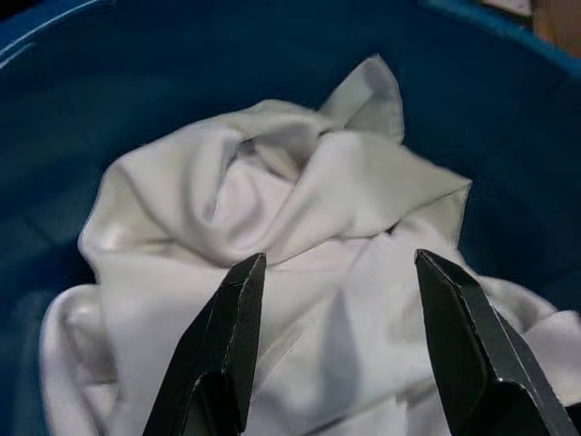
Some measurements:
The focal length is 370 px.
Of the two, the surface at <469, 361> and the crumpled white cloth near <300, 235>, the farther is the crumpled white cloth near <300, 235>.
The surface at <377, 262> lies at roughly 7.6 inches from the camera.
Measured point to point, the surface at <377, 262> and the crumpled white cloth near <300, 235> are 1.7 inches apart.
The range offset of the surface at <486, 227> beyond the surface at <540, 318> is 3.4 inches.
In this photo, of the surface at <160, 193> and the surface at <196, 360>, the more distant one is the surface at <160, 193>.
The camera is separated from the surface at <208, 231> by 7.0 inches.
As the crow flies, the surface at <486, 227> to the surface at <469, 361> is 8.6 inches.
